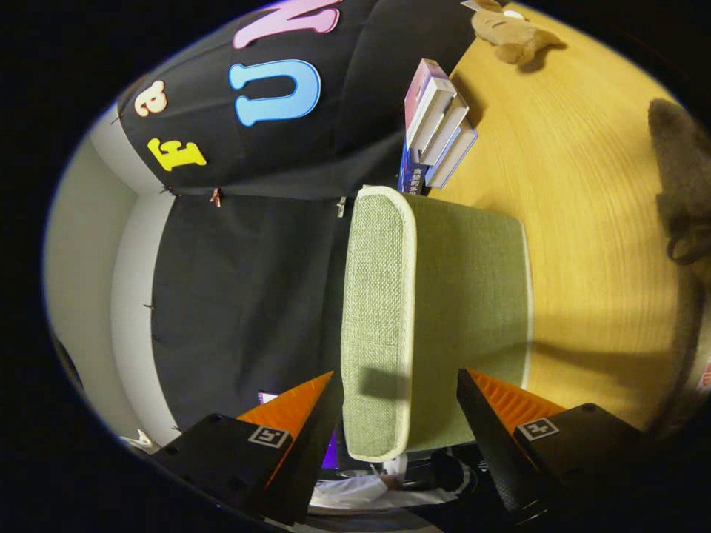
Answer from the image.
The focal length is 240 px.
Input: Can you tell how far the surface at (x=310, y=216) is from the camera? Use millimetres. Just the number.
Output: 1125
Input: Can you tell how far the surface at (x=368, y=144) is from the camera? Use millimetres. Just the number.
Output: 824
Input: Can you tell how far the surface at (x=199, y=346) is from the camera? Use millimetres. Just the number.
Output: 1060
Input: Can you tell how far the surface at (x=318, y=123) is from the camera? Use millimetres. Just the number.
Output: 706
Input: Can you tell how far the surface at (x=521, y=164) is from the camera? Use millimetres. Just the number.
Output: 214
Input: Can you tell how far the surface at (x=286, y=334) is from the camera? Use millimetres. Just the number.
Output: 1060
